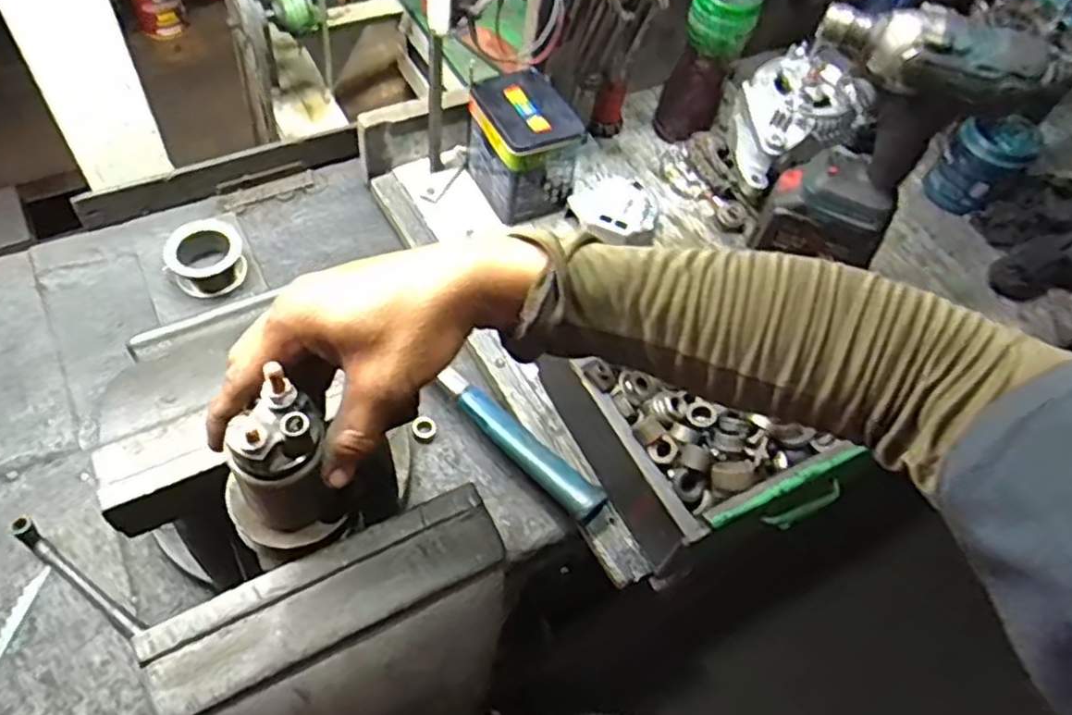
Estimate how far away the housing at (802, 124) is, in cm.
87.0
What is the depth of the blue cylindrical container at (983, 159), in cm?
89.3
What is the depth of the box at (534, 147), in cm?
84.9
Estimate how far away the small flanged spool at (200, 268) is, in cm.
63.5
